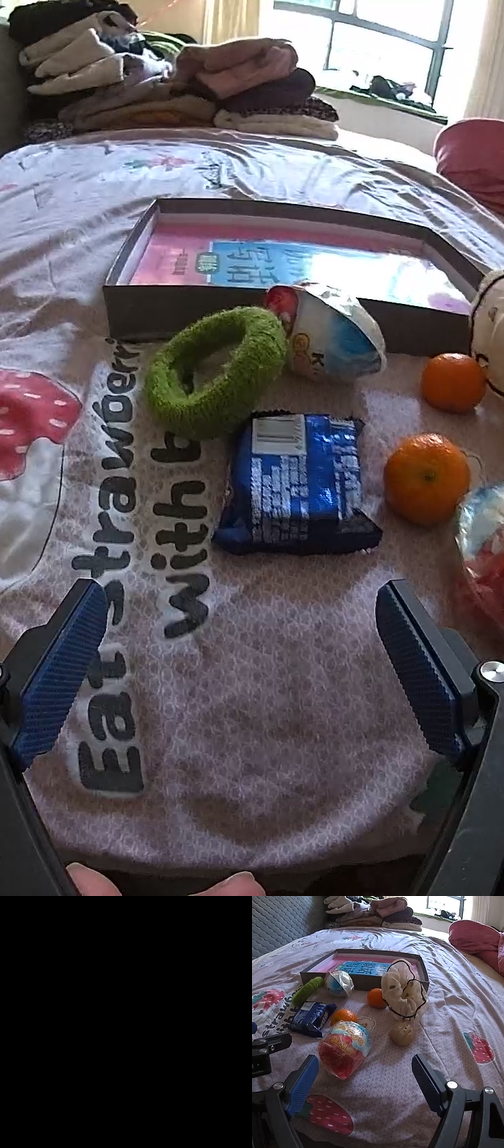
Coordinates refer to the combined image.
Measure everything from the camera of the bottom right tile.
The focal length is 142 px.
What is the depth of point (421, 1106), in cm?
12.6
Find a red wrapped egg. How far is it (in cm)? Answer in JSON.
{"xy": [346, 1046], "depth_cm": 14.1}
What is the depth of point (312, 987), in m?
0.233
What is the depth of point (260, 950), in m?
0.631
